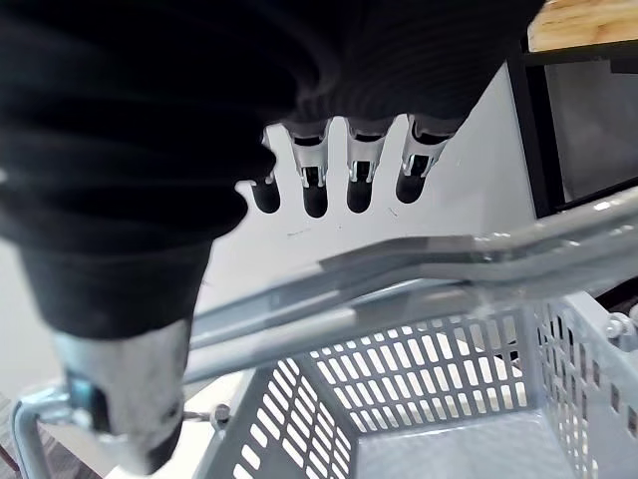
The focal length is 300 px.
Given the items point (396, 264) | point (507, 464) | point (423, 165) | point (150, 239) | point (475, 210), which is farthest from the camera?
point (475, 210)

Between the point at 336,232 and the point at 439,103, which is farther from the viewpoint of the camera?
the point at 336,232

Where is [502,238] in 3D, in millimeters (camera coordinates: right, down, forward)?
(61, -4, 96)

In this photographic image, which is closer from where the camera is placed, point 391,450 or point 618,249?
point 618,249

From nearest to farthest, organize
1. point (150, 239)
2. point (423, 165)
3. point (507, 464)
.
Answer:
point (150, 239), point (423, 165), point (507, 464)

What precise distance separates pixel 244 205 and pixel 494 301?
0.08m

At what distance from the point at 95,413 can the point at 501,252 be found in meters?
0.12

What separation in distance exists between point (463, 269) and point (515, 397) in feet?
0.99

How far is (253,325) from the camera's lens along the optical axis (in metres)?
0.11

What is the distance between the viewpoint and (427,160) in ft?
0.44

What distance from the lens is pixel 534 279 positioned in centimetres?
9.3

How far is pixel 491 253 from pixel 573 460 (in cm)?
27.2

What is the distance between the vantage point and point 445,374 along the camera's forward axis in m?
0.31

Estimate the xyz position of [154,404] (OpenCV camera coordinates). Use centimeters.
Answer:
(-3.7, 3.6, 7.1)

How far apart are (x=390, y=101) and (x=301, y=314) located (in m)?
0.07

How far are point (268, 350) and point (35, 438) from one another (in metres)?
0.10

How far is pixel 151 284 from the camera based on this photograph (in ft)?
0.19

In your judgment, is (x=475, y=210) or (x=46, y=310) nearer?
(x=46, y=310)

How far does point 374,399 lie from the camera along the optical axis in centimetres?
32.3

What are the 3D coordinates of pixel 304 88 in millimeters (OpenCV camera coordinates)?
(-1, -32, 59)

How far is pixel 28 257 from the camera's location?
5.0 centimetres

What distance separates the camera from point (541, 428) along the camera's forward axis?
284mm

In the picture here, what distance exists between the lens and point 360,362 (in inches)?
12.57
